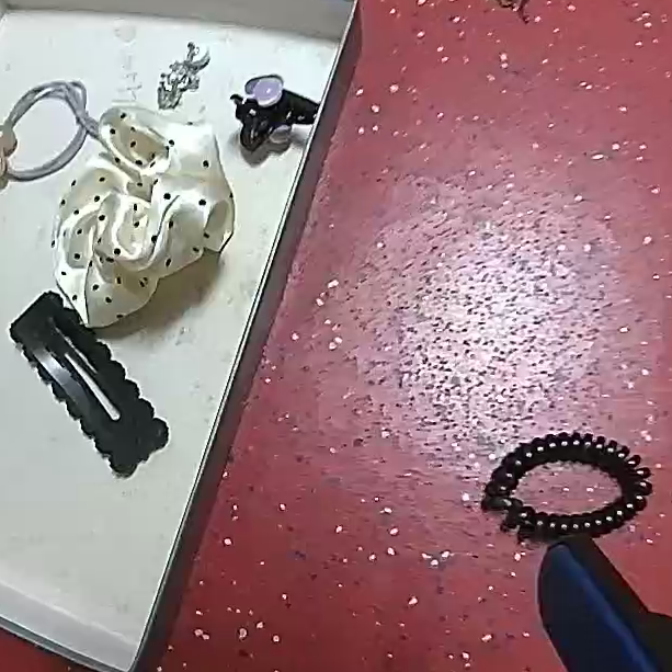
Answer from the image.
Q1. Sorting by position in the frame with the highest in the image listed first, which of the black scalloped clip or the cream dotted scrunchie comes first?
A1. the cream dotted scrunchie

Q2. Would the cream dotted scrunchie have a smaller row number than the black scalloped clip in an image array where row 0 is the top?
A2. yes

